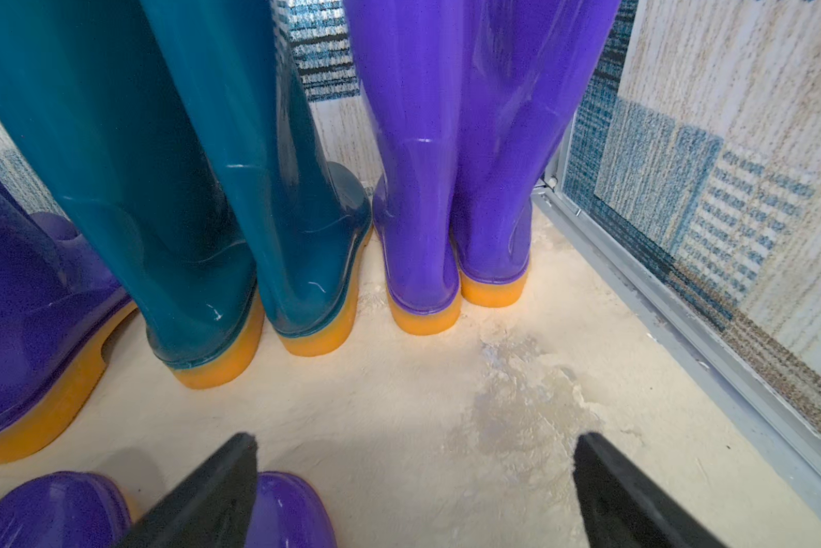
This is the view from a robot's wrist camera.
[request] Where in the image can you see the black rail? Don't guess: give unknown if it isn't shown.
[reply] unknown
[request] Find a metal frame rail and give the pixel. Don't guess: give unknown if it isn't shown.
[reply] (678, 319)
